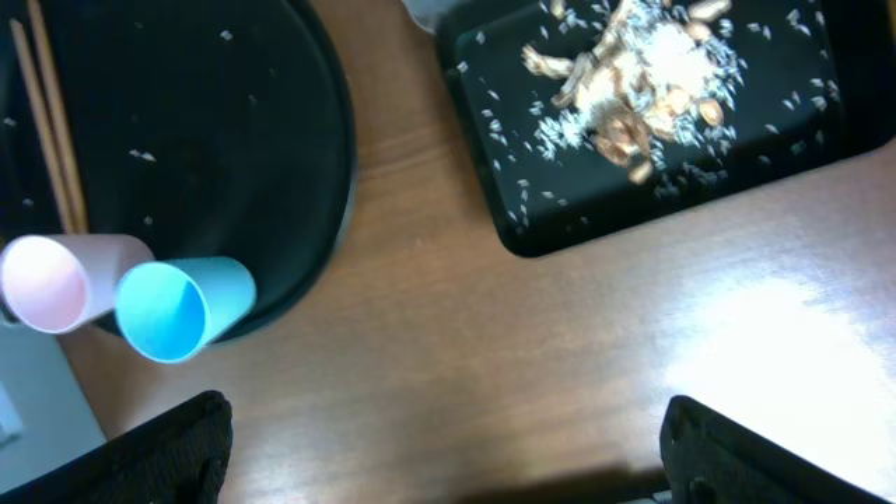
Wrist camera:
Is the round black tray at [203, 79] leftwards compared to the claw? Reply YES or NO.

YES.

How far is the blue cup from where the fingertips are? Answer in cm. Leave out the unit.

37.0

how much further forward from the jaw tips to the round black tray
Answer in cm. Leave out the unit.

33.7

